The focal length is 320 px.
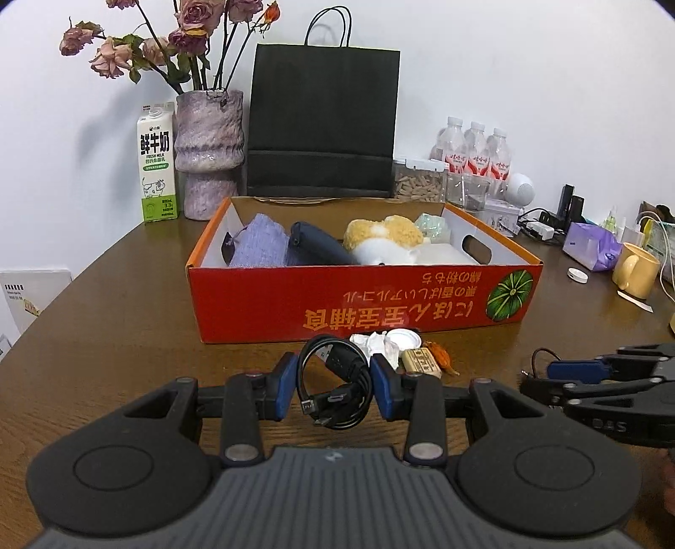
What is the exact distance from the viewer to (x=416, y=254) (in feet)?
1.067

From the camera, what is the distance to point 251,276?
22.2 centimetres

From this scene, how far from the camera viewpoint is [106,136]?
53.3cm

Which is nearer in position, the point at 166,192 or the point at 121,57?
the point at 121,57

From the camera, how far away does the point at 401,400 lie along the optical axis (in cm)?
9.7

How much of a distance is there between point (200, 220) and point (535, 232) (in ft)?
2.344

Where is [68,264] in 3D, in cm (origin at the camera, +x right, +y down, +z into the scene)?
(-75.7, -5.1, 66.0)

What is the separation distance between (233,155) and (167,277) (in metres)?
0.273

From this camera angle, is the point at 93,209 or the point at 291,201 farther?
the point at 93,209

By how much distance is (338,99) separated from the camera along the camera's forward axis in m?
0.479

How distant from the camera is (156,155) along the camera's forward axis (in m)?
0.492

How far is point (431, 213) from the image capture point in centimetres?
47.1

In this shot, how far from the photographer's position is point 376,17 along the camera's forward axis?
483mm

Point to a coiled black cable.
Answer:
[336, 387]

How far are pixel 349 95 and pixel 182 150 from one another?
30.8 cm

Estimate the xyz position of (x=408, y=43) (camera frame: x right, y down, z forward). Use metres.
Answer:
(0.158, -0.510, 0.516)

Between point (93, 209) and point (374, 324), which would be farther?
point (93, 209)

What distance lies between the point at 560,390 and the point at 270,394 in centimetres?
18.2
